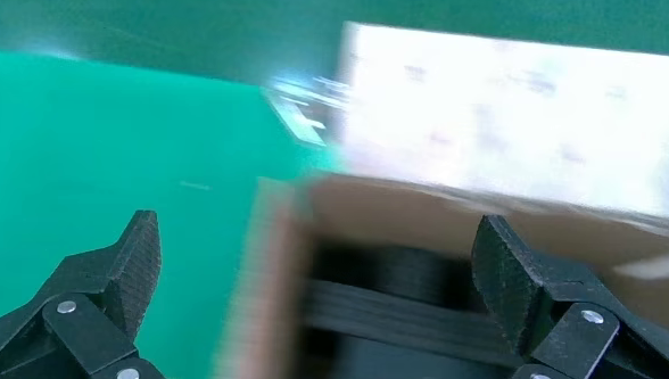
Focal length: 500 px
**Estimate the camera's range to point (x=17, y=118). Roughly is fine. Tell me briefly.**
Roughly 558 millimeters from the viewpoint.

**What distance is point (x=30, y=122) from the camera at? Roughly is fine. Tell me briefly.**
556 millimeters.

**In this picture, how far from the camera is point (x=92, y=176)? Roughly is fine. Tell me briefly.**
That's 539 millimeters.

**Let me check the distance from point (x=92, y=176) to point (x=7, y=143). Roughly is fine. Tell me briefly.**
Around 122 millimeters, point to point.

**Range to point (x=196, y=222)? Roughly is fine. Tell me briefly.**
522 millimeters, roughly.

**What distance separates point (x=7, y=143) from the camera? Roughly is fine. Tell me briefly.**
I'd estimate 554 millimeters.

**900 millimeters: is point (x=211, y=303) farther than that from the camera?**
no

